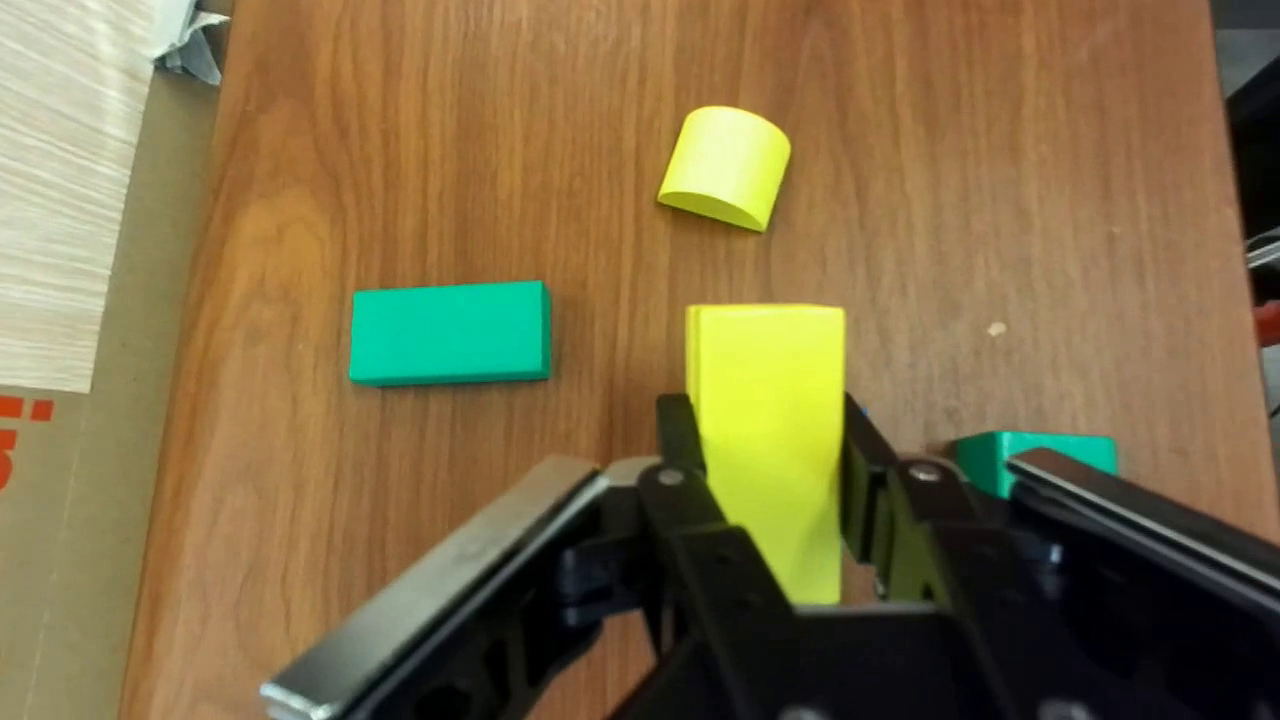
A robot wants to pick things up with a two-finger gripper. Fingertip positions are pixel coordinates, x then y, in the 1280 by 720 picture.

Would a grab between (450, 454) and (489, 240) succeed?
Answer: Yes

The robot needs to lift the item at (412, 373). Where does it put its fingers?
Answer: [[460, 421], [466, 270]]

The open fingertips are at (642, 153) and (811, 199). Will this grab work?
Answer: Yes

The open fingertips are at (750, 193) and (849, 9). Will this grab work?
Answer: No

